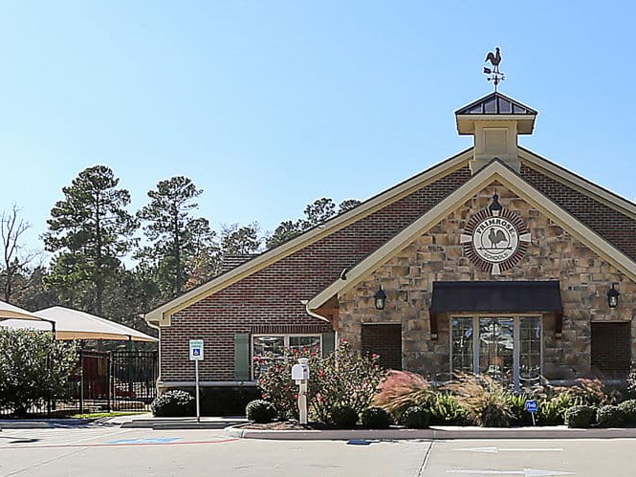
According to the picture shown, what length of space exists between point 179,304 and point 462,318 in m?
5.62

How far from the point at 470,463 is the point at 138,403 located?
55.7ft

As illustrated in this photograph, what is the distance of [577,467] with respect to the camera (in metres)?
14.6

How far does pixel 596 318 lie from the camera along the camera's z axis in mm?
24856

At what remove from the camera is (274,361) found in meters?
23.7

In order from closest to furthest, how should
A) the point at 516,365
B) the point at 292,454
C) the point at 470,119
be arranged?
the point at 292,454, the point at 516,365, the point at 470,119

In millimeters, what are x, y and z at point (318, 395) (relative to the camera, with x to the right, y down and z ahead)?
(12, 2270, 20731)

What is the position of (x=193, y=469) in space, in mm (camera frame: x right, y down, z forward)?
(-1273, 2405, 15052)

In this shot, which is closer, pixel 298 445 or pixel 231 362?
pixel 298 445

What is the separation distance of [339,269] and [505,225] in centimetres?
395

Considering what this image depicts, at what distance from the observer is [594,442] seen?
18407 millimetres

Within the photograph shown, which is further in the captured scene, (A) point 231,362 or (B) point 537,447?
(A) point 231,362

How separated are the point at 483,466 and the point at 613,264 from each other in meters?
10.6

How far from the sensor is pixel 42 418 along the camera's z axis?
1044 inches

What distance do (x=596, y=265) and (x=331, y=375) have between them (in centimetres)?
652

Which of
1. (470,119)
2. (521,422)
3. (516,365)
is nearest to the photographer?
(521,422)

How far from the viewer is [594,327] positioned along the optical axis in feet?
86.7

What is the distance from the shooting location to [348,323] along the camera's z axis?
25.4 m

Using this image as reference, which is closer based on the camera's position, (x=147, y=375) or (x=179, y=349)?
(x=179, y=349)

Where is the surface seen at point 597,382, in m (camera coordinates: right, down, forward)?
(4.30, 2.24, 21.64)

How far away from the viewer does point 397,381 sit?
21.2 m

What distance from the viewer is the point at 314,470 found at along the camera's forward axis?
14742mm

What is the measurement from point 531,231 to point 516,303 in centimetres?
162
